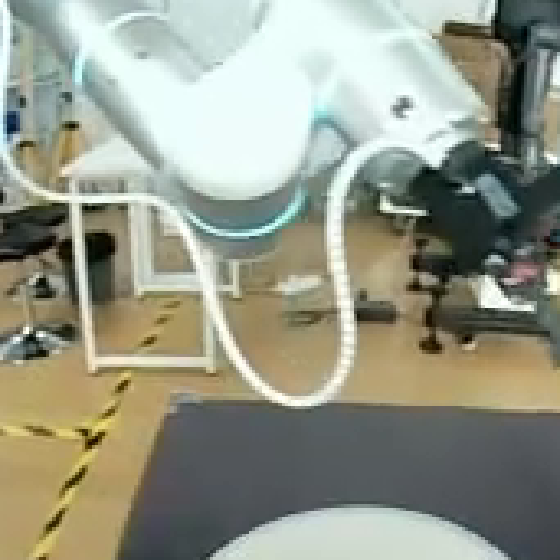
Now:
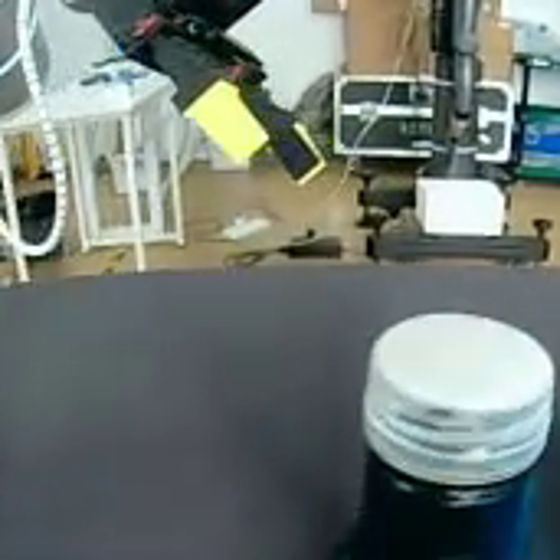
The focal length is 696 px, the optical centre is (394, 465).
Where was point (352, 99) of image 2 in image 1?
hidden
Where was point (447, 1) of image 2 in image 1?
[515, 80]
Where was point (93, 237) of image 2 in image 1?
[147, 282]
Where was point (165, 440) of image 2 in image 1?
out of view
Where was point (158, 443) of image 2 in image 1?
out of view
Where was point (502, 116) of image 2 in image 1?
hidden
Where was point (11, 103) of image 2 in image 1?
[265, 248]
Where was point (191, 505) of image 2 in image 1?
out of view
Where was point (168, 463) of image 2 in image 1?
out of view
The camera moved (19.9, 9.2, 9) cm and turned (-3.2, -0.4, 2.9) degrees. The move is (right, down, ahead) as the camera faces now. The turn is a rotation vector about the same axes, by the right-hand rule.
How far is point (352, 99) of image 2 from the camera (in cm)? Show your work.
In image 1: hidden, so can't triangulate
Depth by eye ≈ 322.6 cm
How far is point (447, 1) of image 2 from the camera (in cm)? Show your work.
In image 1: (515, 80)
Lens distortion: too large to triangulate
Depth by eye ≈ 200.9 cm
